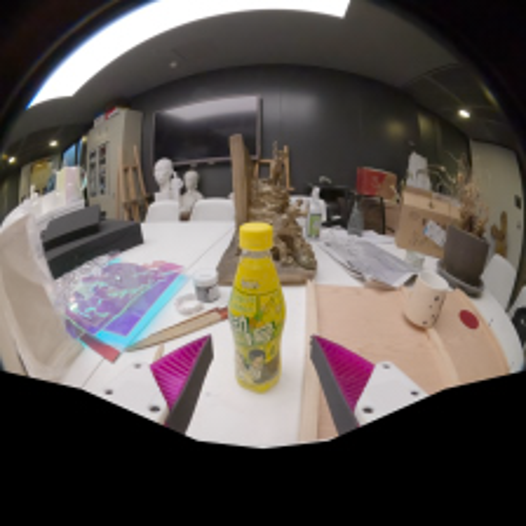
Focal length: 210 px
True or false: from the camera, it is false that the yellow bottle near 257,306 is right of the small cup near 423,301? true
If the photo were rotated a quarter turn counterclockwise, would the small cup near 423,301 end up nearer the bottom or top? top
